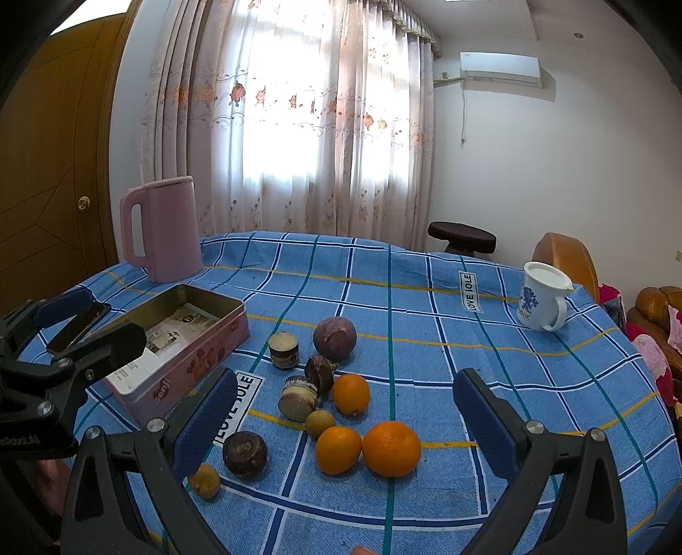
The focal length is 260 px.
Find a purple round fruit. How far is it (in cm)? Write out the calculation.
Pixel: (335, 338)
Edge pixels: (313, 338), (356, 338)
Size in the image = 356 - 313 = 43 px
True size ≈ 4.9 cm
Depth = focal length · true size / size in the image = 260 · 4.9 / 43 = 29.6 cm
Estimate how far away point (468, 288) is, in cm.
45.6
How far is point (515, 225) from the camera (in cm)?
199.7
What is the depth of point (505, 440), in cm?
6.0
